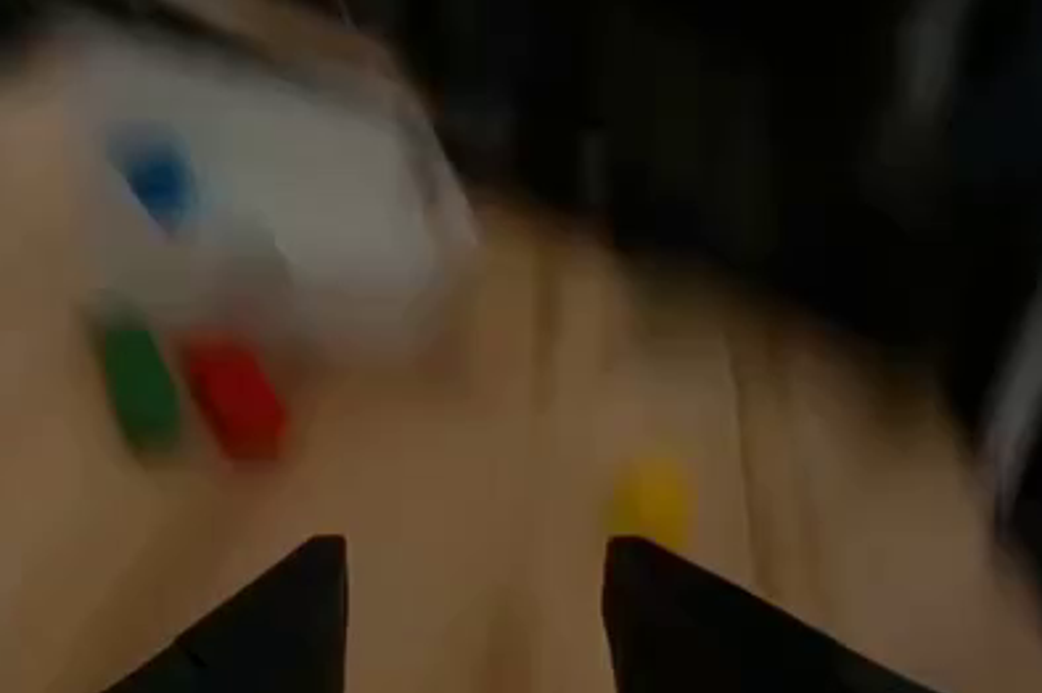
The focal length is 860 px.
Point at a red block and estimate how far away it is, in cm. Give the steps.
Position in the image: (239, 403)
Endpoints: (201, 414), (267, 381)
Size in the image = √((267 − 201)² + (414 − 381)²) = 74 px
True size ≈ 3.4 cm
Distance = focal length × true size / size in the image = 860 × 3.4 / 74 = 39.5 cm
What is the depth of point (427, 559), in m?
0.379
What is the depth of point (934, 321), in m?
0.666
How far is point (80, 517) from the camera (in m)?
0.331
